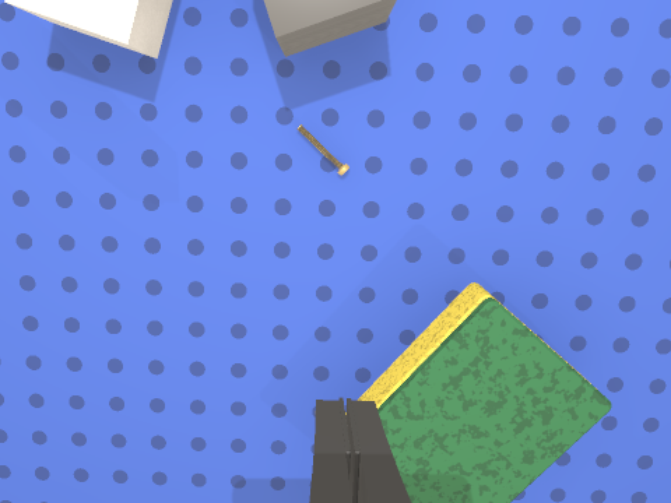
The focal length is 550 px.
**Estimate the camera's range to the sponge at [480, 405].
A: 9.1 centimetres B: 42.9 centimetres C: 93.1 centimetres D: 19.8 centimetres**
D

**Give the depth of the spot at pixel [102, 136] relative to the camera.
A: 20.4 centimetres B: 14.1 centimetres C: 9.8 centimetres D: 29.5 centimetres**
A

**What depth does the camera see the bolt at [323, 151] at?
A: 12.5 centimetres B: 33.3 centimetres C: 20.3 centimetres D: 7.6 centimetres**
C

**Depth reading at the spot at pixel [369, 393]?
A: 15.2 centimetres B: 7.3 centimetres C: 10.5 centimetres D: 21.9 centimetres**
D

